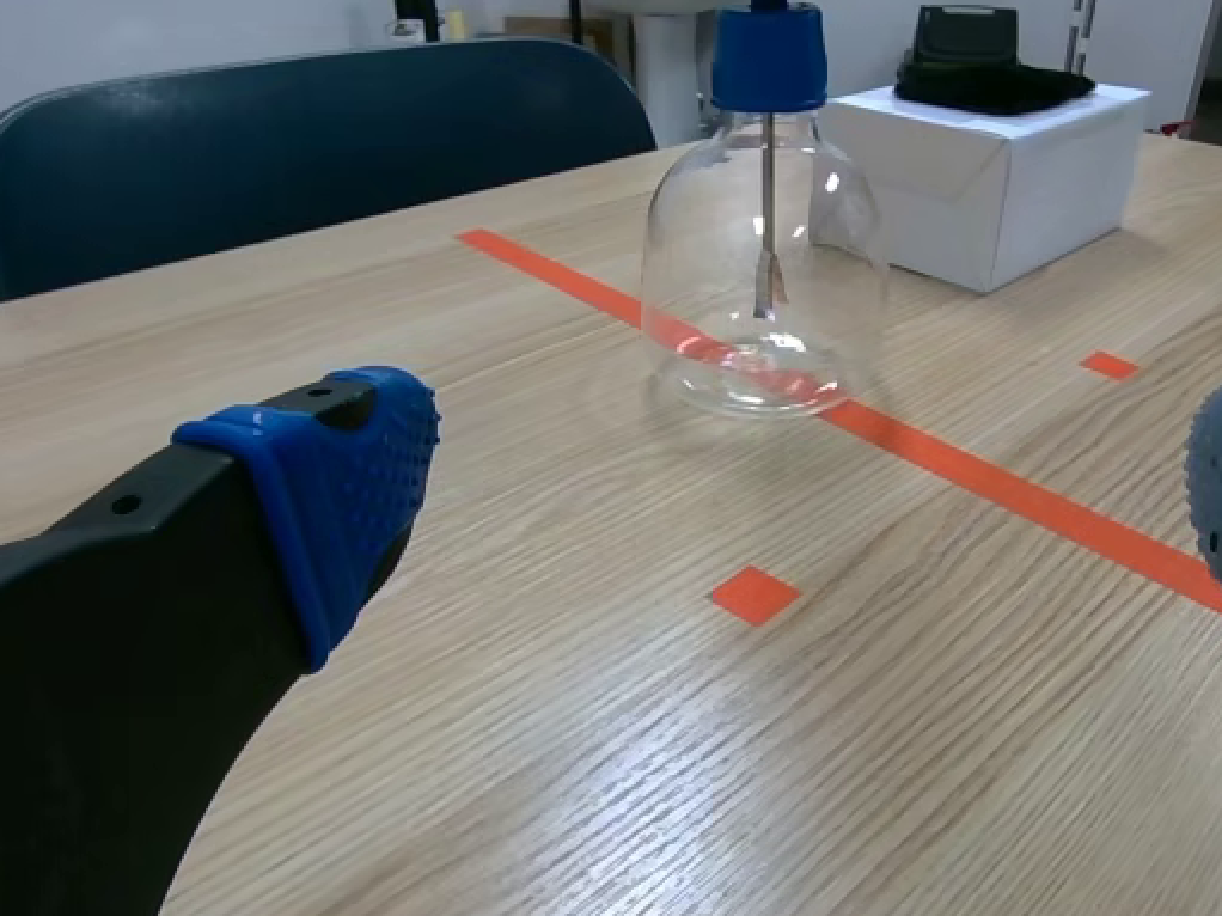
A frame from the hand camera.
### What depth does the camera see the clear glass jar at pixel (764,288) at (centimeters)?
about 31.9 cm

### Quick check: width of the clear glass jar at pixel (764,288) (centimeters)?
about 8.7 cm

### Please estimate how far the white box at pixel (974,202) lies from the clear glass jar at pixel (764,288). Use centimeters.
about 17.6 cm

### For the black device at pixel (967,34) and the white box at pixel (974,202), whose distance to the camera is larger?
the black device

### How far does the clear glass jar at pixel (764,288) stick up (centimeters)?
about 10.4 cm

